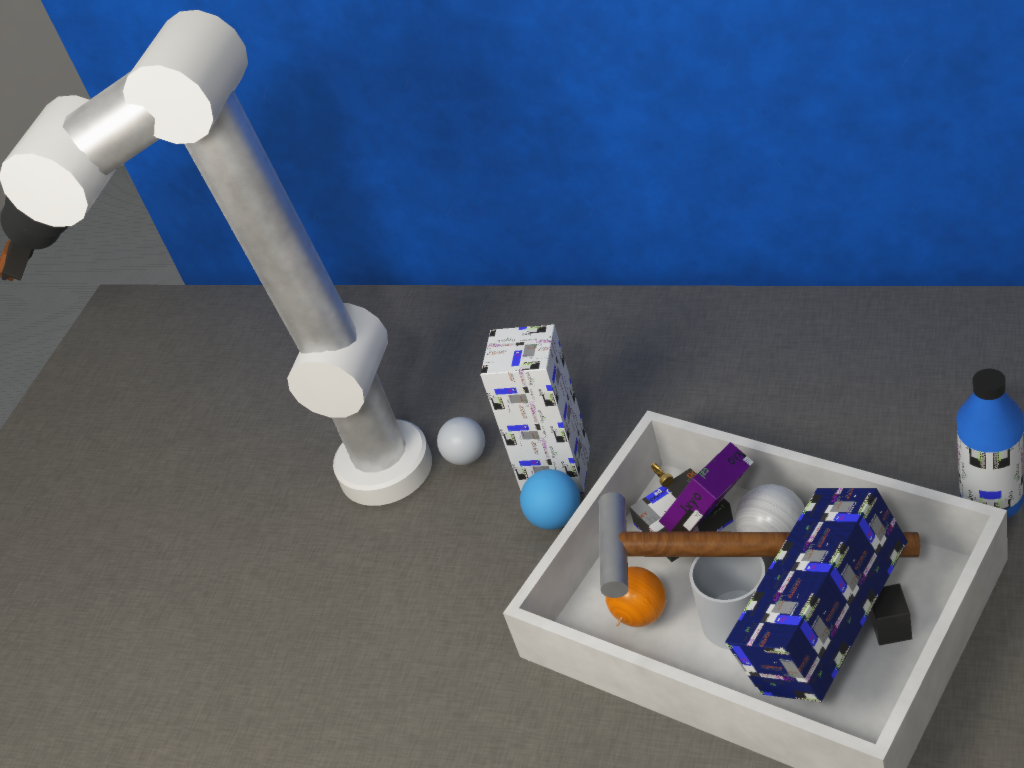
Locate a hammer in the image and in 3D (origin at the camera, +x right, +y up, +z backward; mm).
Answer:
(679, 544), at (162, -156, -1412)

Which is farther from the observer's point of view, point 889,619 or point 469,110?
point 469,110

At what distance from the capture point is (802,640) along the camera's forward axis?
4.219 feet

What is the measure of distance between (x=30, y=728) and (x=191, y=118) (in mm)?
705

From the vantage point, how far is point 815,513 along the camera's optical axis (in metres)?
1.39

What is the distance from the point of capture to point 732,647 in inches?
51.88

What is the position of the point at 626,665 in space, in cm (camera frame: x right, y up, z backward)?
(10.9, -26.8, -138.8)

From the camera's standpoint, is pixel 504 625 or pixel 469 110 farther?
pixel 469 110

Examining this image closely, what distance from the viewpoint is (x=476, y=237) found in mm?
2162

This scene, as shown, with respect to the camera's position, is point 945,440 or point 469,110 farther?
point 469,110

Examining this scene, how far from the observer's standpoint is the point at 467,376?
72.50 inches

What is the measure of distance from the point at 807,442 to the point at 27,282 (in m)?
2.79

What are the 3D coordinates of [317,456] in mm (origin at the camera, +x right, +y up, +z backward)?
(-240, -90, -1801)

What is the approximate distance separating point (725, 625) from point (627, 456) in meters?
0.23

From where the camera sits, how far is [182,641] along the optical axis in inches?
64.31

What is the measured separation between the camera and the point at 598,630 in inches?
59.23

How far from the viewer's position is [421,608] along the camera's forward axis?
1586 mm

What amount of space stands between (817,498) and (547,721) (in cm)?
34.5

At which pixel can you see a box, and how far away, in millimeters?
[817,593], 1304 millimeters
